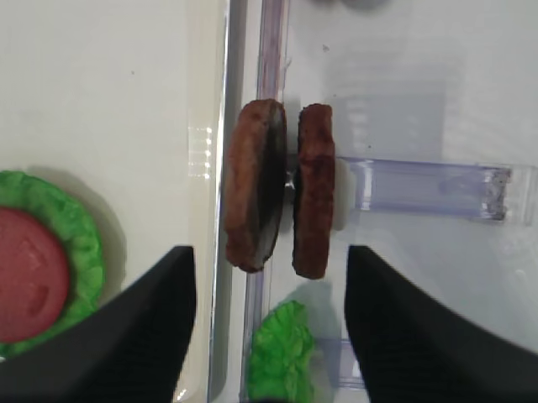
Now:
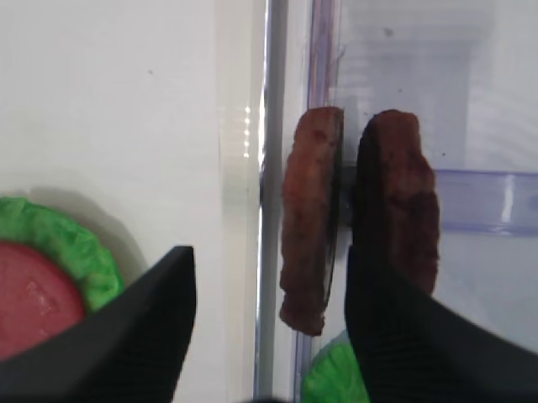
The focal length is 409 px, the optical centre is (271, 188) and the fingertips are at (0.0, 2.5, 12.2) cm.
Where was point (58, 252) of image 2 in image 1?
[49, 217]
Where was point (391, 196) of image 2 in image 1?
[302, 158]
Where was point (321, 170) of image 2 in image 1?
[254, 140]
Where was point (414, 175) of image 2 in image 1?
[319, 144]
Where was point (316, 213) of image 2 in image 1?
[248, 170]
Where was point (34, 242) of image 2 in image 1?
[29, 208]
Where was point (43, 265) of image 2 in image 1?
[35, 227]
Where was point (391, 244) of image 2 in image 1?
[301, 193]
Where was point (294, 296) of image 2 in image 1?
[233, 235]
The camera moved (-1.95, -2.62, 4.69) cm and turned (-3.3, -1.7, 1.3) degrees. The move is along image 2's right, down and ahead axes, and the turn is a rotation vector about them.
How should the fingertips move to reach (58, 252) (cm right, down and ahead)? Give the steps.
Match in image 1: (49, 217)
Lens distortion: small
Corrected for the turn = (49, 217) rotated by (3.3, 1.7, -1.3) degrees = (65, 198)
Parallax in y = 198 - 252 = -54 px
Pixels from centre = 198 - 188 = 10 px
Depth = (focal length * move down - pixels from centre * move ahead) / parallax = (409 * (-2.62) - 10 * 4.69) / (-54) = (-1071.58 - 46.9) / (-54) = -1118.48 / (-54) = 20.7 cm
Right of the camera = (x - centre x) * depth / focal length = (58 - 271) * 20.7 / 409 = -10.8 cm
Down from the camera = (y - centre y) * depth / focal length = (252 - 188) * 20.7 / 409 = 3.2 cm
Offset = (right, down, depth) - fingertips = (-10.8, 3.2, 20.7) - (0.0, 2.5, 12.2) = (-10.8, 0.7, 8.5) cm
Between the fingers? no
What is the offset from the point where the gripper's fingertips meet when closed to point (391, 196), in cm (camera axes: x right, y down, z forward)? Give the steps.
Match in image 1: (302, 158)
Lens distortion: small
Corrected for the turn = (302, 158) rotated by (3.3, 1.7, -1.3) degrees = (313, 133)
Parallax in x = 313 - 391 = -78 px
Pixels from centre = 313 - 271 = 42 px
Depth = (focal length * move right - pixels from centre * move ahead) / parallax = (409 * (-1.95) - 42 * 4.69) / (-78) = (-797.55 - 196.98) / (-78) = -994.53 / (-78) = 12.8 cm
Right of the camera = (x - centre x) * depth / focal length = (391 - 271) * 12.8 / 409 = 3.8 cm
Down from the camera = (y - centre y) * depth / focal length = (196 - 188) * 12.8 / 409 = 0.3 cm
Offset = (right, down, depth) - fingertips = (3.8, 0.3, 12.8) - (0.0, 2.5, 12.2) = (3.8, -2.2, 0.6) cm
Between the fingers? no
